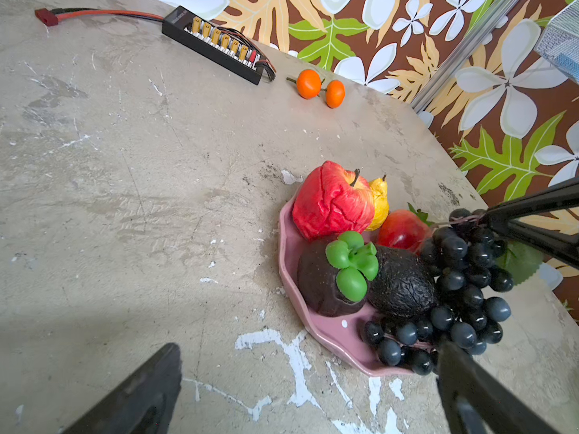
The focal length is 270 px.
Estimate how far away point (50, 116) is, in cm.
21.3
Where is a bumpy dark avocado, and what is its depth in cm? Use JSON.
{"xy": [402, 288], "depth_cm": 22.3}
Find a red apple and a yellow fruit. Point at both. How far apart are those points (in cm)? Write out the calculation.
Red apple: at (333, 206), depth: about 22.4 cm
Yellow fruit: at (378, 183), depth: about 27.7 cm
Difference in the image plane: about 5.7 cm
Depth difference = 27.7 - 22.4 = 5.3 cm
Total distance = sqrt(difference in the image plane^2 + depth difference^2) = sqrt(5.7^2 + 5.3^2) = 7.8 cm
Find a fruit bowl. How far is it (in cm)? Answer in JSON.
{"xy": [336, 331], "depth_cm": 22.1}
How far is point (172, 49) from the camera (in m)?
0.348
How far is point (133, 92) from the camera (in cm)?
27.1
